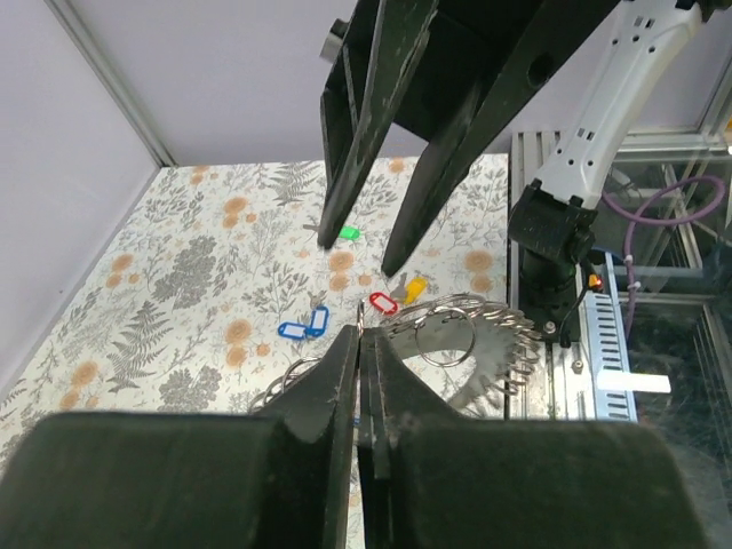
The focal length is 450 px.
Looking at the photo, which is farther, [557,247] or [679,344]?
[679,344]

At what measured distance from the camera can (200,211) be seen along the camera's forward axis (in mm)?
825

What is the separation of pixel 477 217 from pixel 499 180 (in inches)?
3.61

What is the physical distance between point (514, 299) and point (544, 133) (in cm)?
35.5

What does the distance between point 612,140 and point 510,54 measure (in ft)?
1.20

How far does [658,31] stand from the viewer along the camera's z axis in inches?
15.33

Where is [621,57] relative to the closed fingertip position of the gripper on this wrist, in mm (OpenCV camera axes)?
(240, -227, 262)

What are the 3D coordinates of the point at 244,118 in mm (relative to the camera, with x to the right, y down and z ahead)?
(-242, -315, 860)

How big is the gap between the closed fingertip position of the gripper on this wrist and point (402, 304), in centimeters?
46.1

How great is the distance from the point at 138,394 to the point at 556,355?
1.795 feet

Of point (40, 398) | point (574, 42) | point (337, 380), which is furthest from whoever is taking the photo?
point (40, 398)

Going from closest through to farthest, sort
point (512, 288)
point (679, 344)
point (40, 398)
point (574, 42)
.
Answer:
point (574, 42), point (679, 344), point (512, 288), point (40, 398)

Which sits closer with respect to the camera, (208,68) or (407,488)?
(407,488)

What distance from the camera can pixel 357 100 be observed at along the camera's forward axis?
155 millimetres

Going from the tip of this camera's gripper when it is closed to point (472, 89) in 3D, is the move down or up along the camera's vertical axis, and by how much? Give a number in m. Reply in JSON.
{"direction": "up", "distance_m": 0.084}

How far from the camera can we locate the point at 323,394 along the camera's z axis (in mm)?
88

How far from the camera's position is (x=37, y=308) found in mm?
726

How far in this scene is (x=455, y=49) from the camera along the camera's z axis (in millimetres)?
160

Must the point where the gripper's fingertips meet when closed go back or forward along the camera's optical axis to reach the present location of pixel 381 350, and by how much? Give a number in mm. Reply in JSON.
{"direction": "back", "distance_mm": 33}

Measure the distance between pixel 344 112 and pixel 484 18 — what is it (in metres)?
0.06

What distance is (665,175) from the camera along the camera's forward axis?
68.9 centimetres

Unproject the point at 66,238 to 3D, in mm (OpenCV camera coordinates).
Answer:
(-529, -74, 771)

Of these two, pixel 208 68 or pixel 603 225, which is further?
pixel 208 68

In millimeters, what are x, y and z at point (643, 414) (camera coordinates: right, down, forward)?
(291, 142, 465)

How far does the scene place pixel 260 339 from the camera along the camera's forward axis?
62.1cm

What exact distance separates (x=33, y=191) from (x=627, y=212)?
921mm

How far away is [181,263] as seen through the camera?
747mm
